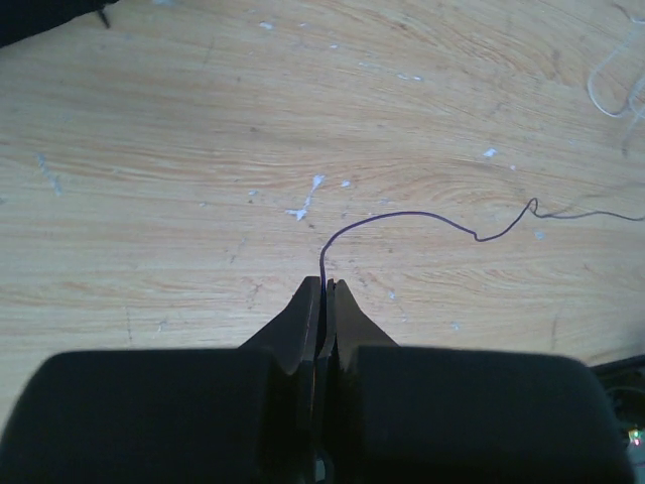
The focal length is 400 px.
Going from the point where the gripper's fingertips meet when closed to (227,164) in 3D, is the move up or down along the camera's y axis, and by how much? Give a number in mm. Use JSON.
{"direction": "up", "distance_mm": 73}

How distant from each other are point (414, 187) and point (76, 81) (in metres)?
0.256

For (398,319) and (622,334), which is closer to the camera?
(398,319)

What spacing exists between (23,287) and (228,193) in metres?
0.135

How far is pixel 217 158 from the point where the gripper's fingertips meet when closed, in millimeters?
155

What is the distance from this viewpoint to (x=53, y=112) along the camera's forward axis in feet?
0.740

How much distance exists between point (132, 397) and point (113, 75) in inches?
10.18

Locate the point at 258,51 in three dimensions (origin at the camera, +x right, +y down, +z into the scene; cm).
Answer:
(-4.3, -13.3, 27.0)

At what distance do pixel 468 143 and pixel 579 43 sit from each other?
186mm

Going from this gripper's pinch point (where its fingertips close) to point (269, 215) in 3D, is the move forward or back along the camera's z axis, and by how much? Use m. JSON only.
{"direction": "forward", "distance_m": 0.140}

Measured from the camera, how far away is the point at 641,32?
447 millimetres

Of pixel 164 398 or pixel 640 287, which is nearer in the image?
pixel 164 398

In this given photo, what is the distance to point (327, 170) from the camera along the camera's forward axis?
0.304m

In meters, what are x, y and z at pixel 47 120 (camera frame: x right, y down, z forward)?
(-0.158, -0.072, 0.225)

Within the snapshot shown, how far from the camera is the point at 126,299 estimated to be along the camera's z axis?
0.256 meters

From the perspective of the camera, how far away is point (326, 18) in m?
0.287

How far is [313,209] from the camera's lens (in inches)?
11.96

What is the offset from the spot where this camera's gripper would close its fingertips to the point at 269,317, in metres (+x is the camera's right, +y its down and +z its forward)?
(-0.033, 0.038, 0.151)

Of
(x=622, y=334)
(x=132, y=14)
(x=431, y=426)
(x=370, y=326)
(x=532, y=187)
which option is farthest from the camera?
(x=622, y=334)

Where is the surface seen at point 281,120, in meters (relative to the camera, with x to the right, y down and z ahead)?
(-0.029, -0.089, 0.283)

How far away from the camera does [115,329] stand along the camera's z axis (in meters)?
0.256

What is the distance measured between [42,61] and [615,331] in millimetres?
656

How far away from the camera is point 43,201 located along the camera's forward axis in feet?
0.753

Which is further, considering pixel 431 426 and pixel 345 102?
pixel 345 102

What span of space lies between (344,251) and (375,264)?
3.3cm

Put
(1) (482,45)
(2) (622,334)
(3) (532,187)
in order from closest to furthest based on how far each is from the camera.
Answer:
(1) (482,45) → (3) (532,187) → (2) (622,334)

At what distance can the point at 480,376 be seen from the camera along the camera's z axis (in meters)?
0.032
